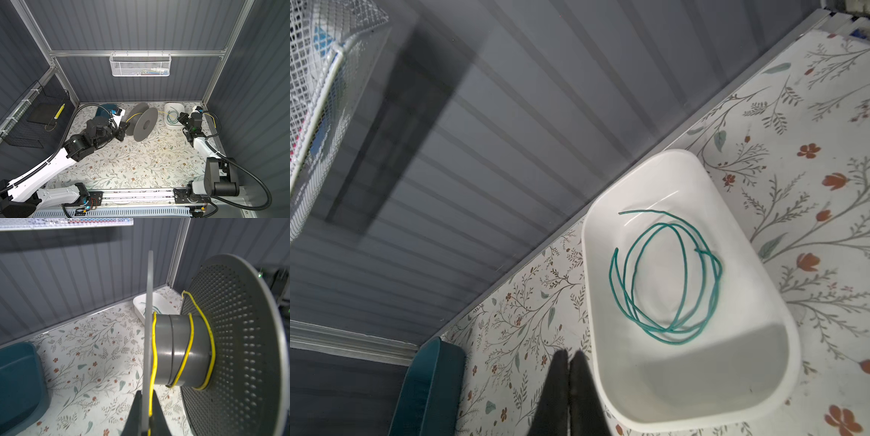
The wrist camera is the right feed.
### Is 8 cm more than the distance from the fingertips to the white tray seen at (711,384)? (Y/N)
N

